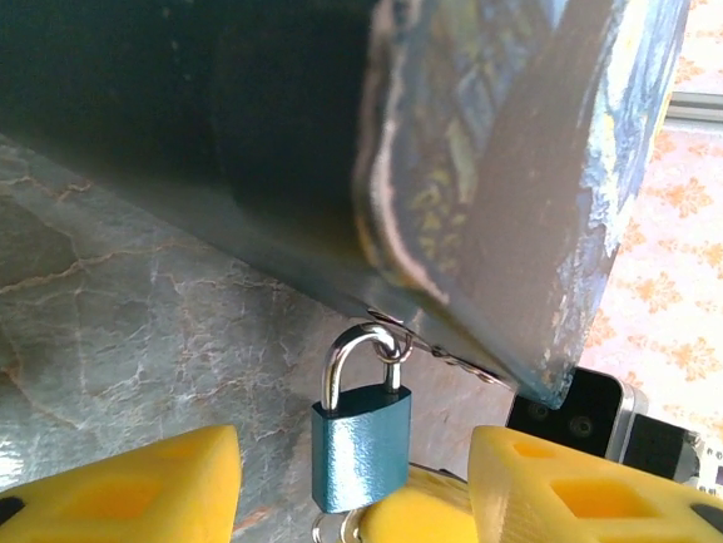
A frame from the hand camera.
### Estimate the true distance between the point at [323, 324] and the padlock @ [361, 448].
(A) 0.066 m
(B) 0.123 m
(A)

### At what distance from the camera does the point at [676, 238] appear?
(A) 1.100 m
(B) 0.688 m
(C) 1.759 m
(D) 0.430 m
(B)

### How far is the grey worktop @ [103, 316] from me, looking through this camera?
(A) 0.099 m
(B) 0.187 m
(C) 0.673 m
(D) 0.355 m
(A)

### The point at [23, 137]: less than 0.039 m from camera?
(A) No
(B) Yes
(A)

### Please report the distance between the lens and the point at [716, 197].
(A) 1.302 m
(B) 0.679 m
(B)

